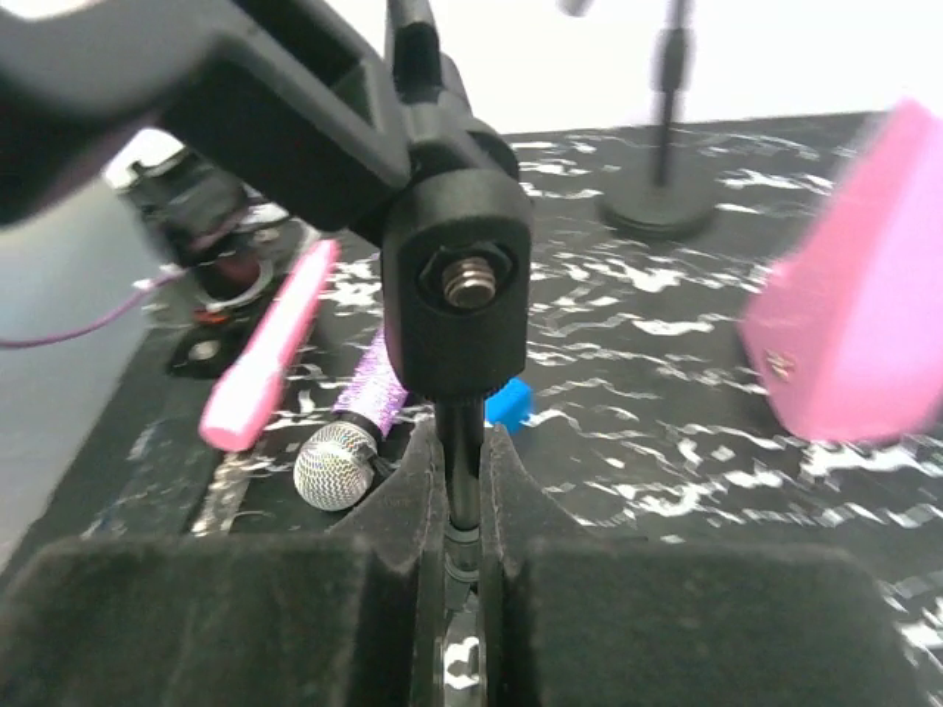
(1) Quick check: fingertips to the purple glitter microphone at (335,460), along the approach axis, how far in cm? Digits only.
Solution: 10.2
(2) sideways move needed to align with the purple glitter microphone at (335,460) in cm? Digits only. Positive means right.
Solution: -8.3
